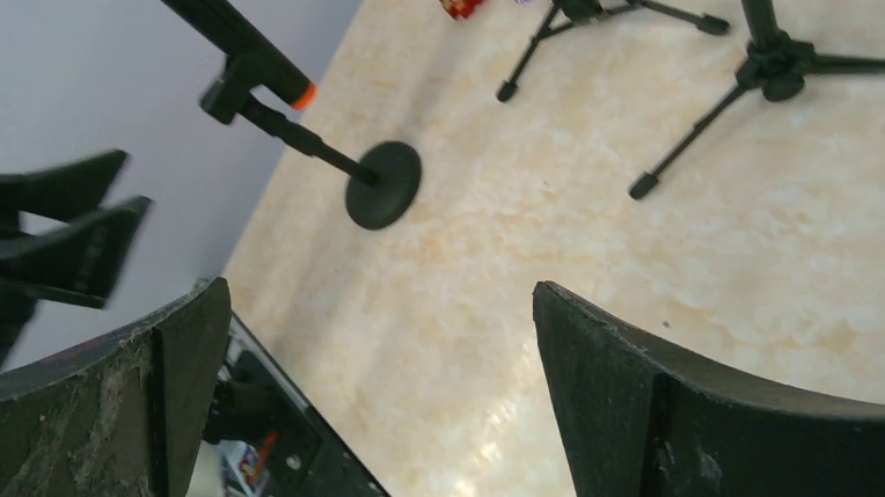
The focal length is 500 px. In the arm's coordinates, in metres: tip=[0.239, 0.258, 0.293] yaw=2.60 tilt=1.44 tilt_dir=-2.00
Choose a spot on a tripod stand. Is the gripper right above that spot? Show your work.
Tripod stand: pixel (784, 59)
Going straight down, the gripper lands at: (656, 414)
Offset right in the picture ≈ 0.142 m
Offset up in the picture ≈ 0.194 m
Picture right, in the arm's axes = (cos(yaw), sin(yaw)) = (cos(2.60), sin(2.60)) = (-0.857, 0.516)
Picture up, in the arm's axes = (-sin(yaw), cos(yaw)) = (-0.516, -0.857)
Move = offset right * picture right + offset up * picture up = 0.142 * (-0.857, 0.516) + 0.194 * (-0.516, -0.857) = (-0.222, -0.093) m
Goal = tip + move = (0.239, 0.258) + (-0.222, -0.093) = (0.017, 0.165) m
Length of the move = sqrt((-0.222)^2 + (-0.093)^2) = 0.241 m
Lined up (within 0.02 m)? 0.241 >= 0.02, so no
